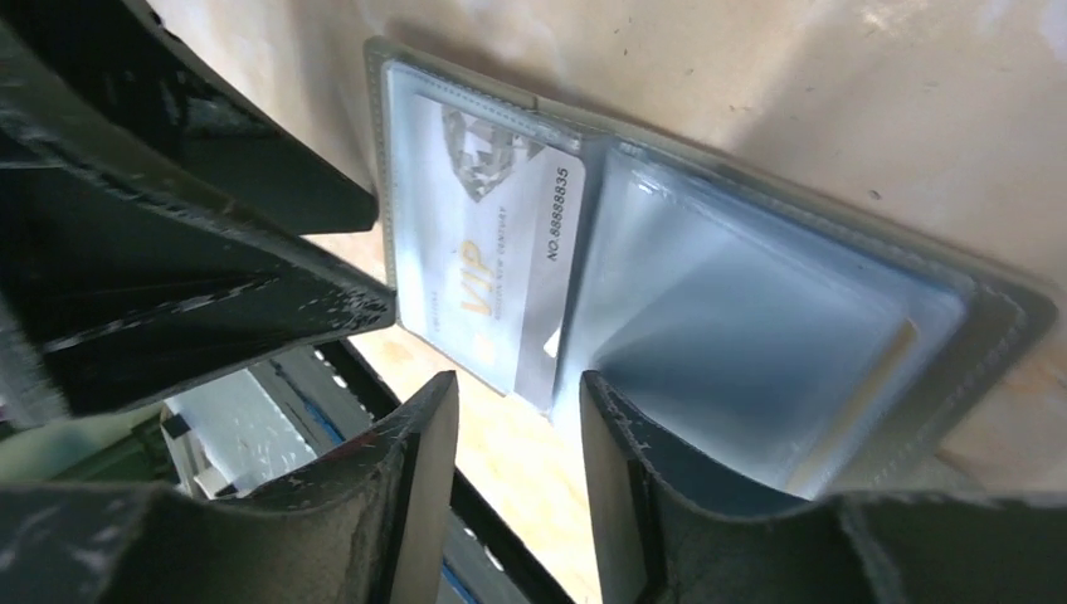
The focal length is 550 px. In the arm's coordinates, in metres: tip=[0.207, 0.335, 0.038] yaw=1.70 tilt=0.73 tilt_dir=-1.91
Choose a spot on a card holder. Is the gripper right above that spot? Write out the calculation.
Card holder: at (798, 330)
Going straight down, the gripper lands at: (548, 357)
Offset right in the image ≈ 0.061 m
Offset up in the image ≈ 0.034 m
Image right, in the arm's axes = (cos(yaw), sin(yaw)) = (cos(1.70), sin(1.70)) = (-0.129, 0.992)
Image up, in the arm's axes = (-sin(yaw), cos(yaw)) = (-0.992, -0.129)
Move = offset right * image right + offset up * image up = 0.061 * (-0.129, 0.992) + 0.034 * (-0.992, -0.129) = (-0.042, 0.056) m
Goal = tip + move = (0.207, 0.335) + (-0.042, 0.056) = (0.165, 0.391) m
Distance to move = sqrt((-0.042)^2 + 0.056^2) = 0.070 m
Lined up (within 0.02 m)? 0.070 >= 0.02, so no
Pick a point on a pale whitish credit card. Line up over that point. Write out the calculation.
Pale whitish credit card: at (487, 208)
Going straight down, the gripper lands at: (548, 357)
Offset right in the image ≈ -0.018 m
Offset up in the image ≈ 0.043 m
Image right, in the arm's axes = (cos(yaw), sin(yaw)) = (cos(1.70), sin(1.70)) = (-0.129, 0.992)
Image up, in the arm's axes = (-sin(yaw), cos(yaw)) = (-0.992, -0.129)
Move = offset right * image right + offset up * image up = -0.018 * (-0.129, 0.992) + 0.043 * (-0.992, -0.129) = (-0.040, -0.023) m
Goal = tip + move = (0.207, 0.335) + (-0.040, -0.023) = (0.167, 0.312) m
Distance to move = sqrt((-0.040)^2 + (-0.023)^2) = 0.046 m
Lined up to begin with (within 0.02 m)? 0.046 >= 0.02, so no
